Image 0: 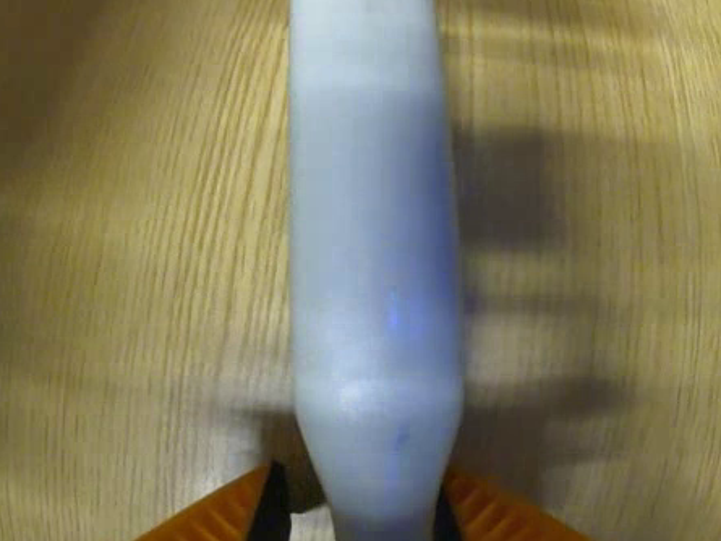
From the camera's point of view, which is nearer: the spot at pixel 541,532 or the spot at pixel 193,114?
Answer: the spot at pixel 541,532
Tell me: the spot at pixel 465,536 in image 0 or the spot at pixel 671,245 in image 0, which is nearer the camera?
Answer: the spot at pixel 465,536 in image 0
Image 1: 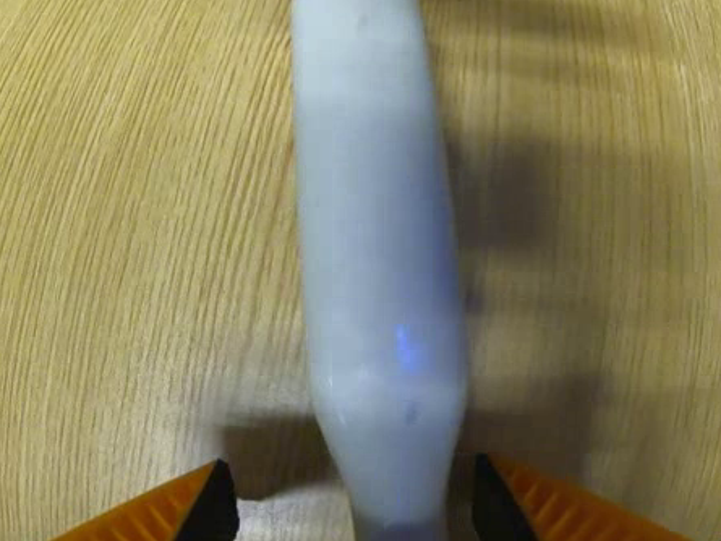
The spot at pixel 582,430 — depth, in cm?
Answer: 16.4 centimetres
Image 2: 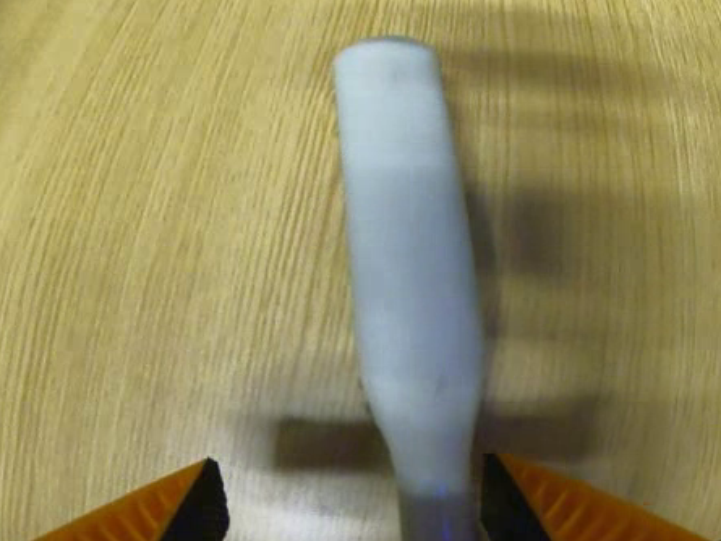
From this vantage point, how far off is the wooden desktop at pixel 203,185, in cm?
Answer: 21.5 centimetres
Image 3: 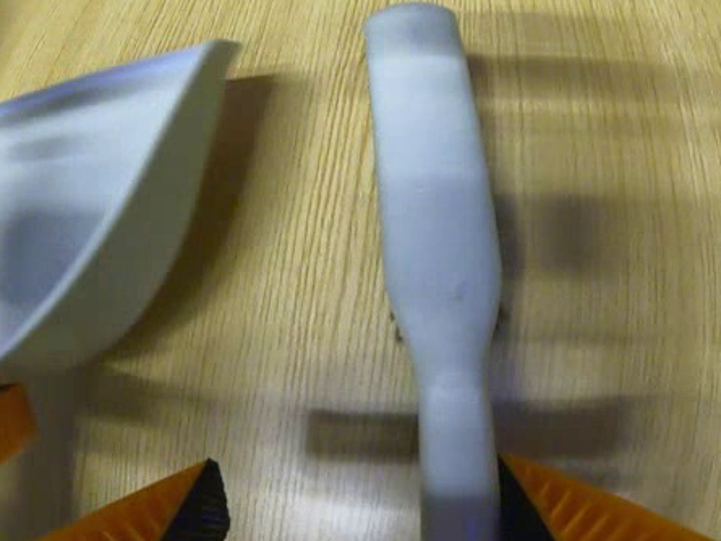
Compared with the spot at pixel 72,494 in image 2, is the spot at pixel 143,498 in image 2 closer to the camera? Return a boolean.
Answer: true
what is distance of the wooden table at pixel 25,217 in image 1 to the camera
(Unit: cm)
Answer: 18.3 centimetres
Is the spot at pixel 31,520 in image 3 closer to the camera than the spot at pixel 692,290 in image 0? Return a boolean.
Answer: false
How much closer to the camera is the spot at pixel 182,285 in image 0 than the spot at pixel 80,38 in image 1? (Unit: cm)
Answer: 3.0 centimetres
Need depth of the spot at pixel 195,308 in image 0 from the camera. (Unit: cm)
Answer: 17.1 centimetres
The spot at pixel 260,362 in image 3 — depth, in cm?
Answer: 22.9 centimetres
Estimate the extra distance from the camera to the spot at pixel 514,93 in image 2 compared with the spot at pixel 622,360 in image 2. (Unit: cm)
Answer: 2.8 centimetres
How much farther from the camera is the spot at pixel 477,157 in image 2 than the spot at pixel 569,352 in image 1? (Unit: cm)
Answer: 3.5 centimetres
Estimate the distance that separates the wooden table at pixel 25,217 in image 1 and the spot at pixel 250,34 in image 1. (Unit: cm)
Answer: 13.1 centimetres
